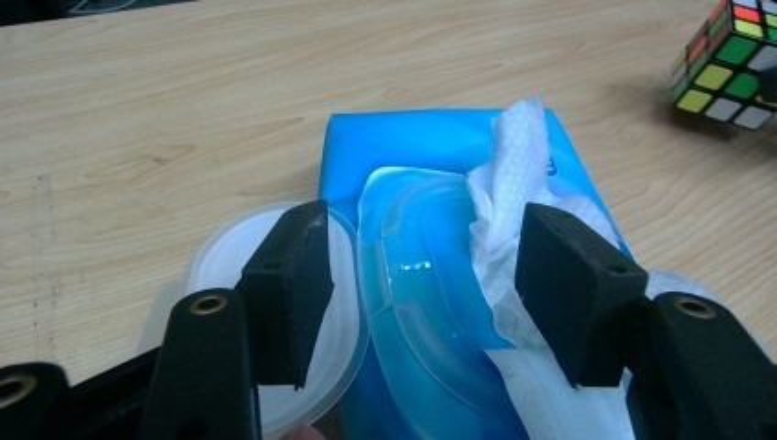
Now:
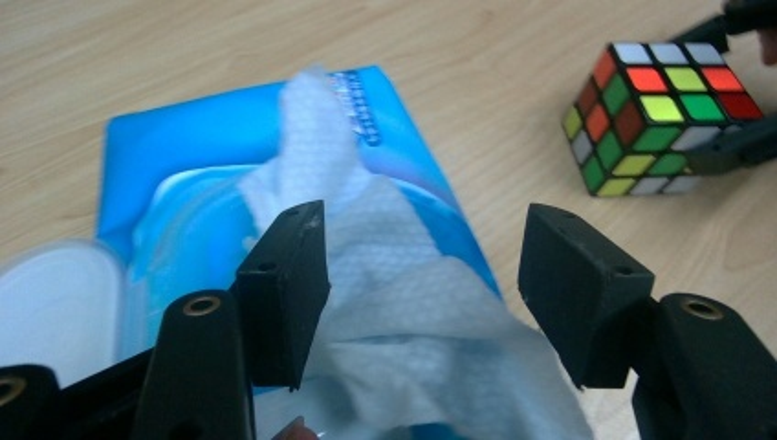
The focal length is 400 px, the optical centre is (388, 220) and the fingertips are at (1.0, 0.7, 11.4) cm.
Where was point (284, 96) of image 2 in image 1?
[506, 117]
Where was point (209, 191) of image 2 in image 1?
[417, 185]
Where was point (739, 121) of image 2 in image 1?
out of view
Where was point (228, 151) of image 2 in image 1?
[426, 156]
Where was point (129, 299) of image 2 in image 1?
[362, 255]
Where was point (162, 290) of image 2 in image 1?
[396, 253]
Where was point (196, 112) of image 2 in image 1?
[402, 121]
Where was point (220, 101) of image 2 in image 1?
[421, 116]
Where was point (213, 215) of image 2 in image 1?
[424, 204]
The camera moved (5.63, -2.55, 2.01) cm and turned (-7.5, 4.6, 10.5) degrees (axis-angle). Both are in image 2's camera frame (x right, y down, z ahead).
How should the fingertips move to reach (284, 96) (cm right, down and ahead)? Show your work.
Same point in image 1: (506, 117)
Lens distortion: small
With the camera's turn undone = (506, 117) rotated by (7.5, -4.6, -10.5) degrees = (451, 44)
Parallax in x = 451 - 284 = 167 px
Pixels from centre = 451 - 388 = 63 px
Depth = (focal length × move right - pixels from centre × move ahead) / parallax = (400 × 5.63 - 63 × 2.01) / 167 = (2252 - 126.63) / 167 = 2125.37 / 167 = 12.7 cm
Right of the camera = (x - centre x) × depth / focal length = (284 - 388) × 12.7 / 400 = -3.3 cm
Down from the camera = (y - centre y) × depth / focal length = (96 - 220) × 12.7 / 400 = -3.9 cm
Offset = (right, down, depth) - fingertips = (-3.3, -3.9, 12.7) - (1.0, 0.7, 11.4) = (-4.3, -4.6, 1.3) cm
Between the fingers? no
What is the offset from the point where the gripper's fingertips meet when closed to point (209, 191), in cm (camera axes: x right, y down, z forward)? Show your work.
Same point in image 1: (417, 185)
Lens distortion: small
With the camera's turn undone = (417, 185) rotated by (7.5, -4.6, -10.5) degrees = (373, 130)
Parallax in x = 373 - 209 = 164 px
Pixels from centre = 373 - 388 = -15 px
Depth = (focal length × move right - pixels from centre × move ahead) / parallax = (400 × 5.63 - (-15) × 2.01) / 164 = (2252 - (-30.15)) / 164 = 2282.15 / 164 = 13.9 cm
Right of the camera = (x - centre x) × depth / focal length = (209 - 388) × 13.9 / 400 = -6.2 cm
Down from the camera = (y - centre y) × depth / focal length = (191 - 220) × 13.9 / 400 = -1.0 cm
Offset = (right, down, depth) - fingertips = (-6.2, -1.0, 13.9) - (1.0, 0.7, 11.4) = (-7.2, -1.7, 2.5) cm
Between the fingers? no
